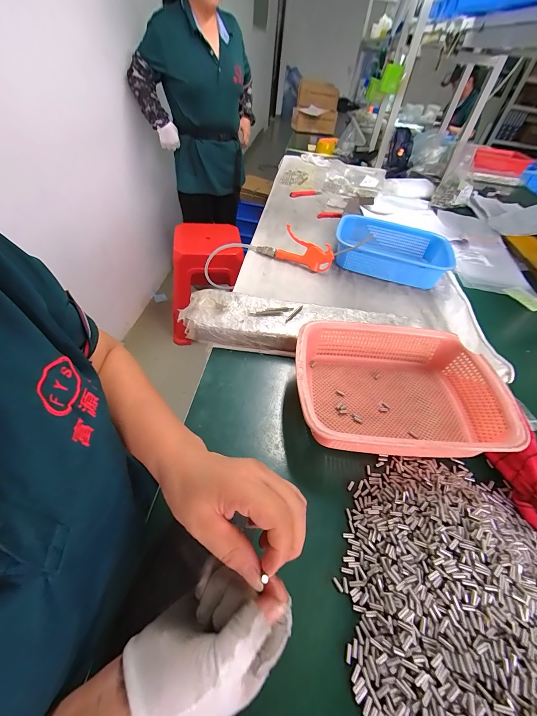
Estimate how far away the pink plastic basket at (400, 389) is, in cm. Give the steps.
Endpoints: (297, 384), (516, 399)
Actual size ~ 33.2 cm
Size in the image = sqrt((516 - 297)**2 + (399 - 384)**2) = 220 px
Focal length ~ 300 px
Depth = focal length * actual size / size in the image = 300 * 33.2 / 220 = 45.3 cm
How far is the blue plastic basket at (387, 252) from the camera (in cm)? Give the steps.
Endpoints: (335, 236), (455, 265)
Actual size ~ 32.7 cm
Size in the image = sqrt((455 - 335)**2 + (265 - 236)**2) = 123 px
Depth = focal length * actual size / size in the image = 300 * 32.7 / 123 = 79.8 cm
